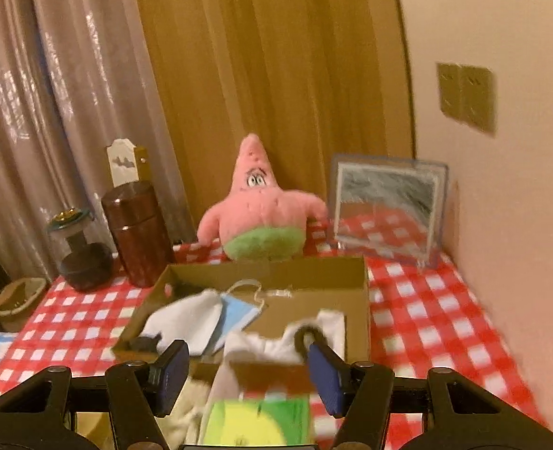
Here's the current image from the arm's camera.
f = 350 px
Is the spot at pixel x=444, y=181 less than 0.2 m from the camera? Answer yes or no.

No.

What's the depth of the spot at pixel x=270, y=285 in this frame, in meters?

Approximately 0.585 m.

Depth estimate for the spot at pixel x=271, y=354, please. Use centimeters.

Approximately 42.4 cm.

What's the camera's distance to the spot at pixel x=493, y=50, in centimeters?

Approximately 34.4 cm.

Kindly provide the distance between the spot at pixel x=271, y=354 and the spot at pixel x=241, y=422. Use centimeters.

Approximately 14.2 cm.

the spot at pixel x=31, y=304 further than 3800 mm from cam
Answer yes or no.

No.

